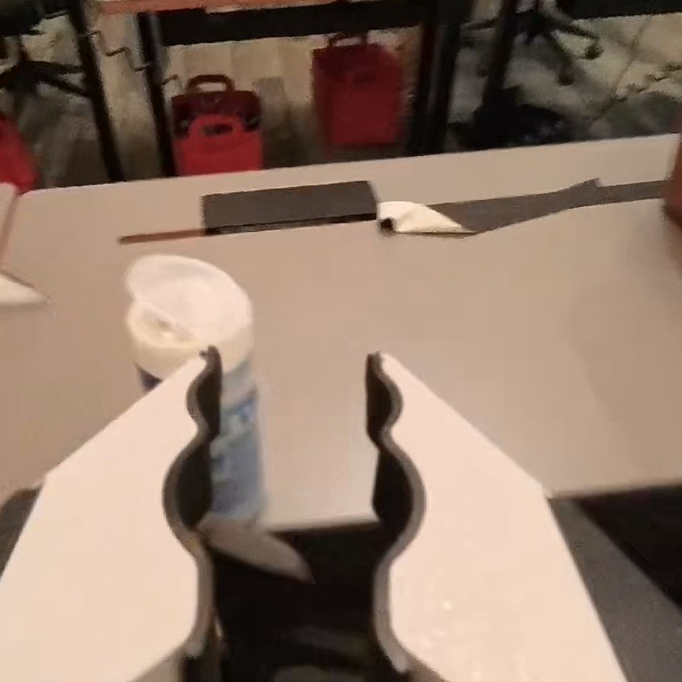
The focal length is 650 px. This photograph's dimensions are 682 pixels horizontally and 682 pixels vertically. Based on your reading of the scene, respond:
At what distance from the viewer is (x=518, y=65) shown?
11.551ft

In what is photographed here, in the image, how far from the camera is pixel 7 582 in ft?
0.239

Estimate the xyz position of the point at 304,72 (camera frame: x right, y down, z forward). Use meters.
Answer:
(-0.216, -1.323, 3.486)

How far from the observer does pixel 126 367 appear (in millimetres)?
699

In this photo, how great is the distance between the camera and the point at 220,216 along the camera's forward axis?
950 millimetres

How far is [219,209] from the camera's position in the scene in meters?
0.962

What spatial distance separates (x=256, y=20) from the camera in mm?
2006

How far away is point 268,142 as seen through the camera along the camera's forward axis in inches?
112.30

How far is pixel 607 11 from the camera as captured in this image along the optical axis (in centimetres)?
219.0

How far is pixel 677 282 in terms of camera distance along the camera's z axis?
2.761ft
